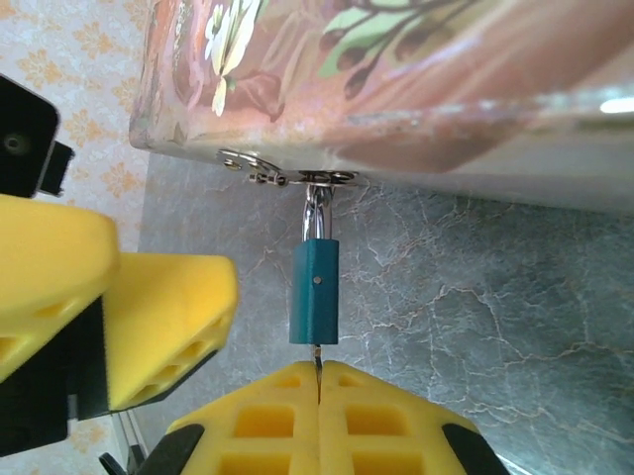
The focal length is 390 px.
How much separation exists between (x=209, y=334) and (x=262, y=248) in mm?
122

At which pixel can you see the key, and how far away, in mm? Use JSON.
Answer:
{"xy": [317, 359], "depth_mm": 90}

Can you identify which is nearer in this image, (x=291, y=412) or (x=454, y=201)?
(x=291, y=412)

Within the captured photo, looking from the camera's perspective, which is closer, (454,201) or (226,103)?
(226,103)

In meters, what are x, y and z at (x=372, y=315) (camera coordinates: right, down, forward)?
(0.021, 0.033, 0.159)

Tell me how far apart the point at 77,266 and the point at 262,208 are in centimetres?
18.1

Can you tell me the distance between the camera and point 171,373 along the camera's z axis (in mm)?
135

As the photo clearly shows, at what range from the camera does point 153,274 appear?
13.3 centimetres

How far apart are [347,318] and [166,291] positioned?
0.257 ft

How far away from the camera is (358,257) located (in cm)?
17.0

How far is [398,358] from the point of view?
14.5 centimetres

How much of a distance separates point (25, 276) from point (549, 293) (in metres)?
0.121

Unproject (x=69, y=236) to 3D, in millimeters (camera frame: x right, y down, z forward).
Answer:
(-49, 0, 75)

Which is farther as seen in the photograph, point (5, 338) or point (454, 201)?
point (454, 201)

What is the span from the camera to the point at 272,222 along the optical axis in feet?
0.786

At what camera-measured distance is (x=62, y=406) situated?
0.132 metres

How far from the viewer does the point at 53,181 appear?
0.521 feet

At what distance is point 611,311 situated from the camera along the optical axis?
0.301ft
